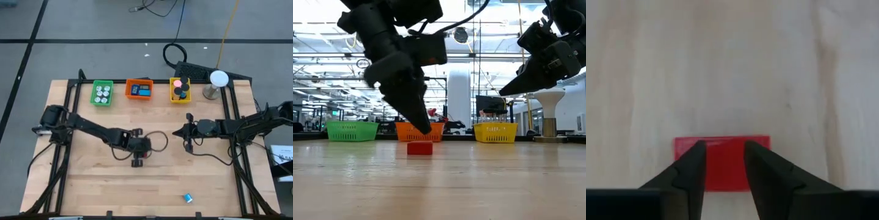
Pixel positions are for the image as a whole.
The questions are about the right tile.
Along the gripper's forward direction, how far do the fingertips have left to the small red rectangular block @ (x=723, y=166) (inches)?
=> 0.3 in
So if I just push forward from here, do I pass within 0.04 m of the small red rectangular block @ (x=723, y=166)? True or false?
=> True
